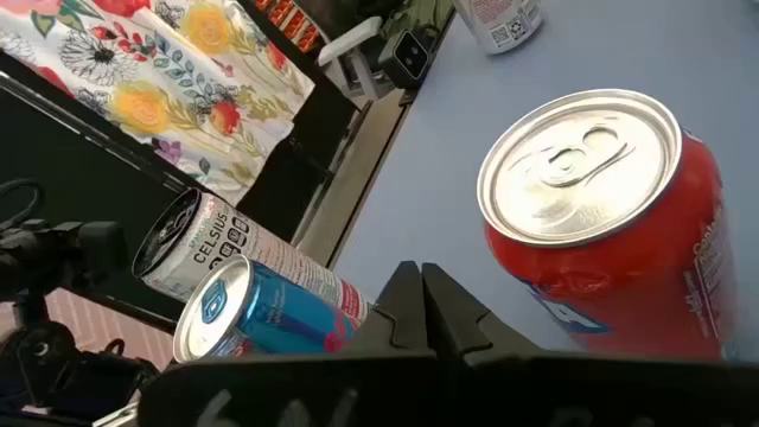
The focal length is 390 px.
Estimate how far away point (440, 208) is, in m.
0.318
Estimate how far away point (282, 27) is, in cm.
105.3
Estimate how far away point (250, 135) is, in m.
1.005
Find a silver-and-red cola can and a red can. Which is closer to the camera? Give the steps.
Silver-and-red cola can: at (202, 231), depth ≈ 19.4 cm
Red can: at (599, 183), depth ≈ 9.8 cm
Depths: 9.8 < 19.4
Closer: red can
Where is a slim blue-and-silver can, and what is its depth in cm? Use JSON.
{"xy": [252, 313], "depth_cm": 16.0}
